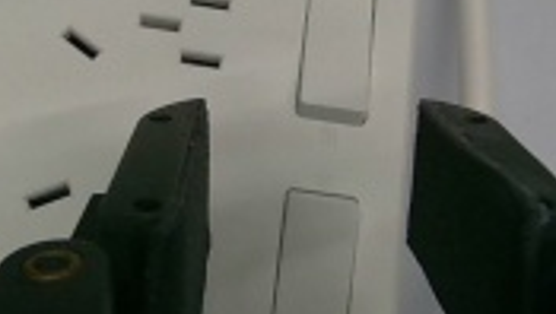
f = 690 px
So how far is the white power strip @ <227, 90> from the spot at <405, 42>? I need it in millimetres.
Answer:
38
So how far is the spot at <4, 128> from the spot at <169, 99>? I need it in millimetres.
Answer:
31
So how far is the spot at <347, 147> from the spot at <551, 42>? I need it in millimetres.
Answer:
73
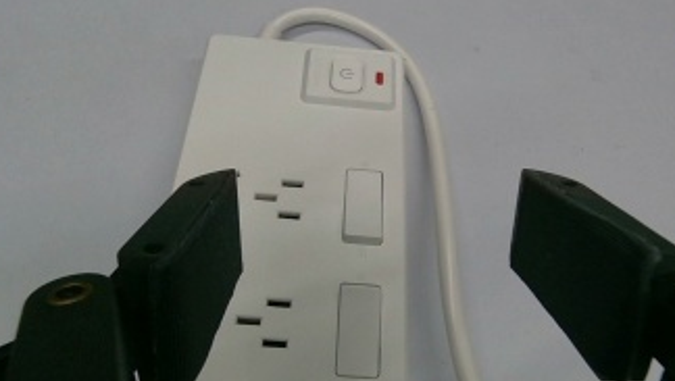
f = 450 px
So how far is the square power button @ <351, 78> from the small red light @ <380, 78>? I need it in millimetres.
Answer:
12
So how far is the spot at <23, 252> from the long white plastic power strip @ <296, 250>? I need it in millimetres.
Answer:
108
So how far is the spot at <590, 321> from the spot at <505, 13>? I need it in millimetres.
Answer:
215
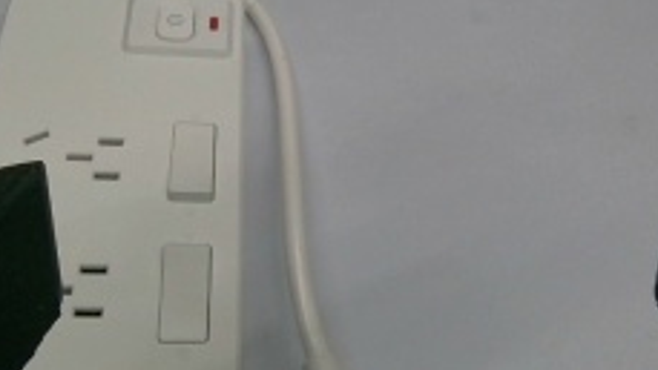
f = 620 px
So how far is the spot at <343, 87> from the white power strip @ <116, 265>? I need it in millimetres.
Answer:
120
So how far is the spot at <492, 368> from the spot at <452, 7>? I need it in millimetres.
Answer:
165
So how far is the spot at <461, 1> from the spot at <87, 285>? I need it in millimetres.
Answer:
209
